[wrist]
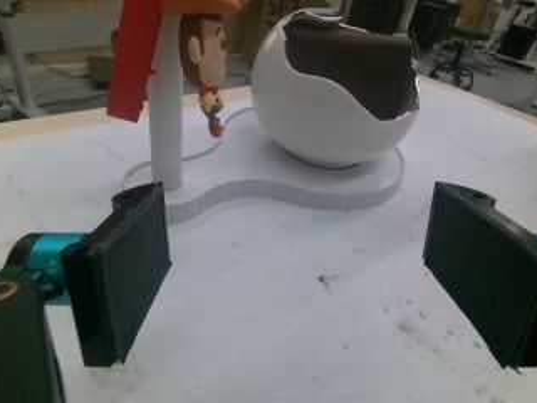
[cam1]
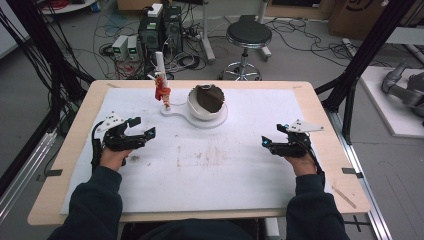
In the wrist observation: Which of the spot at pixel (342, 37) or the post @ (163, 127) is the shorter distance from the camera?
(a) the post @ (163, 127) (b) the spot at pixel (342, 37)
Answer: (a) the post @ (163, 127)
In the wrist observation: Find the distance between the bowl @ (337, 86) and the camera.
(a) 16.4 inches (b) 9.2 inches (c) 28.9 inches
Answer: (b) 9.2 inches
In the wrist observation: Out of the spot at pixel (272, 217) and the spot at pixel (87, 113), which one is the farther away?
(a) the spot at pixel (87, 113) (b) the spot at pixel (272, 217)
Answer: (a) the spot at pixel (87, 113)
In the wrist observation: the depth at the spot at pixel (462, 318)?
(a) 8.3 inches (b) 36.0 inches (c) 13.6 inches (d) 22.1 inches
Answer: (a) 8.3 inches
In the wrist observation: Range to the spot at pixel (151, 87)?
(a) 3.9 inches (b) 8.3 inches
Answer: (b) 8.3 inches
